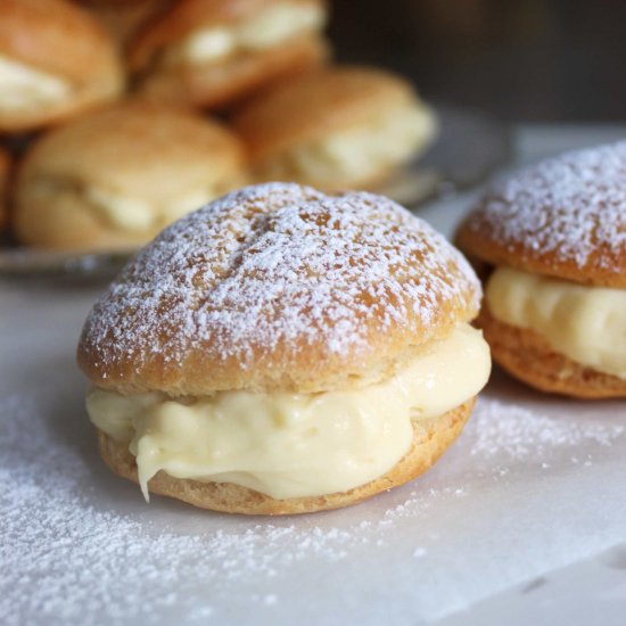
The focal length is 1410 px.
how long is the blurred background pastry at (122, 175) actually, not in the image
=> Approx. 2.5 inches
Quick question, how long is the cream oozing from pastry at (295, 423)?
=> Approx. 2.5 inches
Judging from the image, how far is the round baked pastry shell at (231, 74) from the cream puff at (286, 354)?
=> Approx. 8.5 inches
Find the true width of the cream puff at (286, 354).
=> Approx. 2.7 inches
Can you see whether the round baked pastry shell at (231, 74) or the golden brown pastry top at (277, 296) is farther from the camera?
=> The round baked pastry shell
